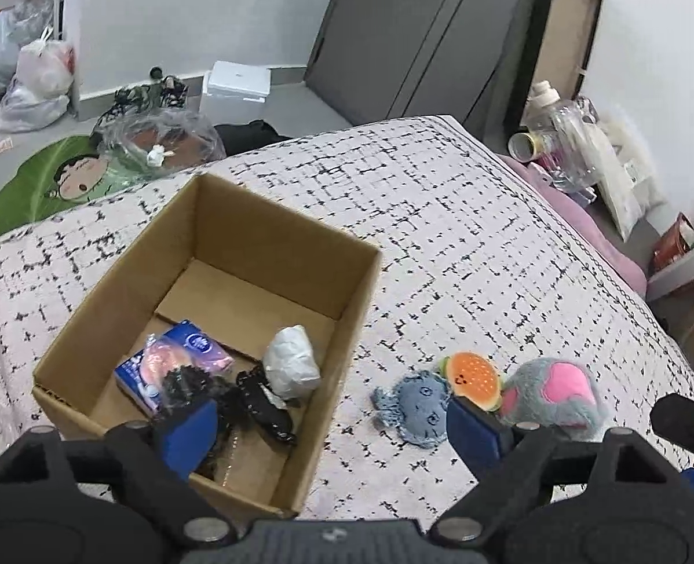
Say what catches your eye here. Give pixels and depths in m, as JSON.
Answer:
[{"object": "open cardboard box", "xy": [364, 285], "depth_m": 0.301}, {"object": "blue knitted toy", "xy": [416, 403], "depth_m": 0.325}, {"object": "blue-and-pink packet", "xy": [179, 358], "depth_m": 0.271}, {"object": "grey-and-pink plush", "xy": [552, 392], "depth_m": 0.312}, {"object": "burger plush", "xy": [471, 377], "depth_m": 0.340}]

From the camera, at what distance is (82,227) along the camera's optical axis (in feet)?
1.086

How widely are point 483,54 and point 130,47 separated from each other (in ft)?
3.422

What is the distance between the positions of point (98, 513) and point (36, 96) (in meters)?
1.344

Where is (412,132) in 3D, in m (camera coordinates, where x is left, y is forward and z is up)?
(-0.100, 0.620, 0.225)

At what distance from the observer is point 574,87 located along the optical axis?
3.039 feet

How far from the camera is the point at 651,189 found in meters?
0.866

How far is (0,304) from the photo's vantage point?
10.18 inches

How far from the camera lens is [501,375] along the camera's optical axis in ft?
1.289

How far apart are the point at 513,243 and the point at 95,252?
1.565 feet

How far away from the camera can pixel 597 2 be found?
0.768 metres

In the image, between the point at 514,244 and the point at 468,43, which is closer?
the point at 514,244

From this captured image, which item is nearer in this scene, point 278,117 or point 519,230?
point 519,230

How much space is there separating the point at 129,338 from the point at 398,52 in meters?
1.327

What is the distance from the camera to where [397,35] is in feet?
4.134

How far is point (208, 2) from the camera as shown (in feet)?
3.576

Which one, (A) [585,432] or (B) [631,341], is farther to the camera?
(B) [631,341]

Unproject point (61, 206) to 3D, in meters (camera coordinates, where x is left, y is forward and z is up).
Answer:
(0.685, 0.866, 0.190)
